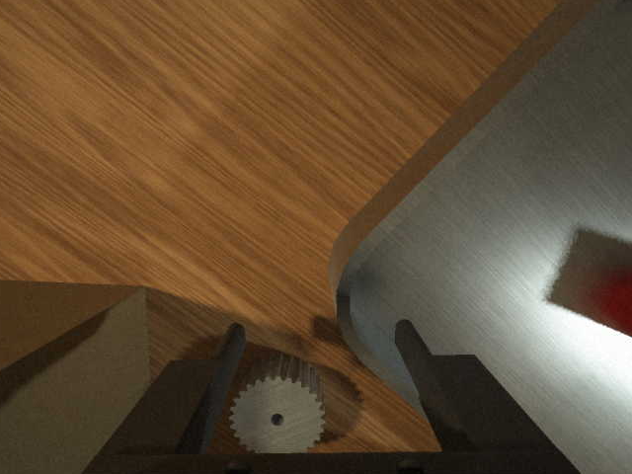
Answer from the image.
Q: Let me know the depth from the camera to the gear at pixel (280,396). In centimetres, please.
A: ~15.0 cm
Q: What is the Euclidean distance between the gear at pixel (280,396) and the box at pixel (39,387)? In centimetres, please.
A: ~9.6 cm
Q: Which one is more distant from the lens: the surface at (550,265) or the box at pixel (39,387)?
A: The surface at (550,265)
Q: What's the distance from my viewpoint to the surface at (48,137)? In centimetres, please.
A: ~14.9 cm
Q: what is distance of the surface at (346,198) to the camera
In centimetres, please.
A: ~15.7 cm
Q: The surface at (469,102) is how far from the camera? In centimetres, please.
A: ~14.0 cm
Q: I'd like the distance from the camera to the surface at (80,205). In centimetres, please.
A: ~15.5 cm
